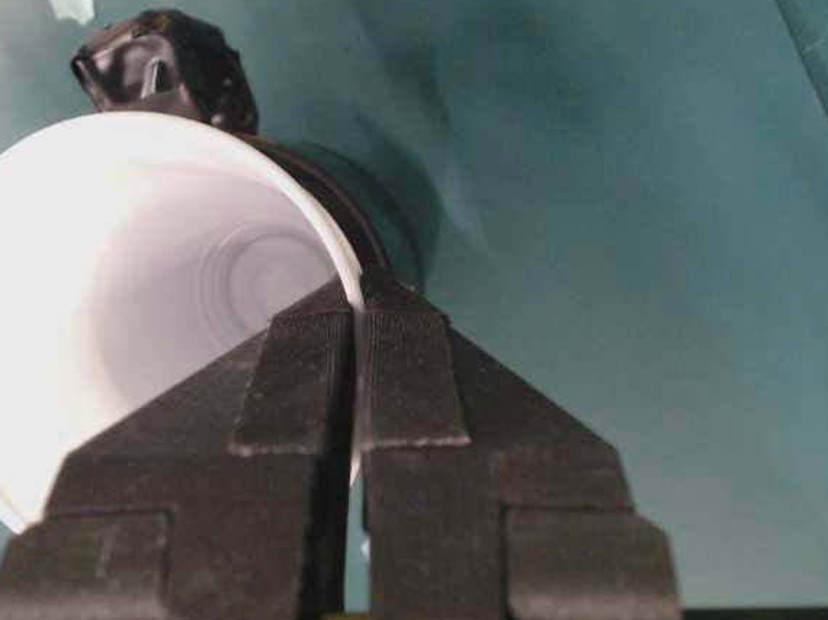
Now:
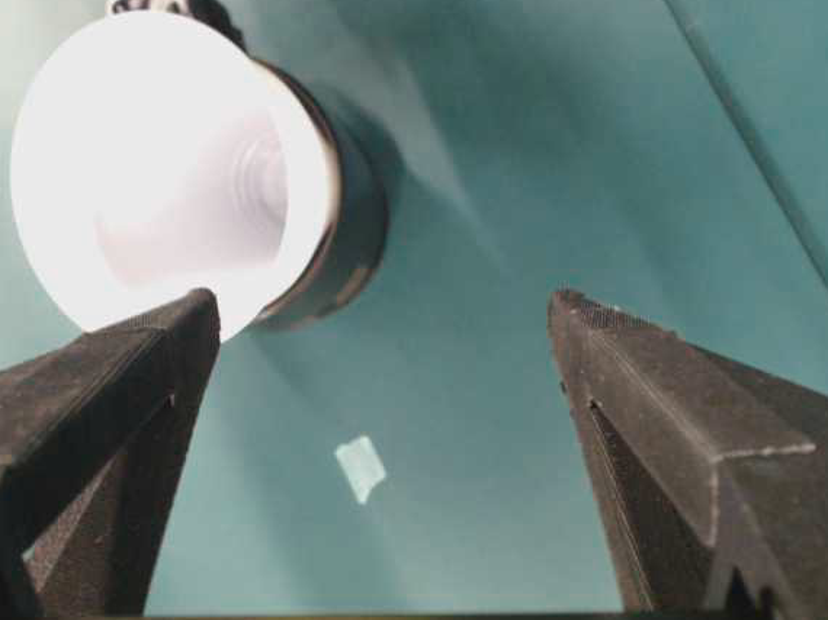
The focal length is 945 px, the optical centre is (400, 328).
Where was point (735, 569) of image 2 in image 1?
on the gripper
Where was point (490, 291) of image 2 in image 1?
[548, 371]
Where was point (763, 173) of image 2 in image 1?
out of view
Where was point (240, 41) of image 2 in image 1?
[238, 71]
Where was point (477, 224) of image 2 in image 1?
[534, 291]
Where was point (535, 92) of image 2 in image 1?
[611, 129]
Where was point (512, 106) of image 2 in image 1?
[581, 147]
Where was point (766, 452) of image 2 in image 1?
on the gripper
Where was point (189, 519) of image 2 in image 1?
hidden
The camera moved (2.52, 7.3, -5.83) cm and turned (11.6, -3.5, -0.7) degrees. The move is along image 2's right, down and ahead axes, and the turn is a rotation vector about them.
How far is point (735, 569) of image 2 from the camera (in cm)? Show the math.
Same point in image 1: it moves with the camera, so can't triangulate
Depth by eye ≈ 8.3 cm
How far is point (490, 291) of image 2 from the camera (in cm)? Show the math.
Same point in image 1: (548, 371)
Lens distortion: small
Corrected for the turn = (548, 371) rotated by (-11.6, 3.5, 0.7) degrees = (612, 571)
Parallax in y = 571 − 291 = 280 px
Pixels from centre = 571 − 328 = 243 px
Depth = (focal length × move down − pixels from centre × move ahead) / parallax = (945 × 7.3 − 243 × (-5.83)) / 280 = (6898.5 − (-1416.69)) / 280 = 8315.19 / 280 = 29.7 cm
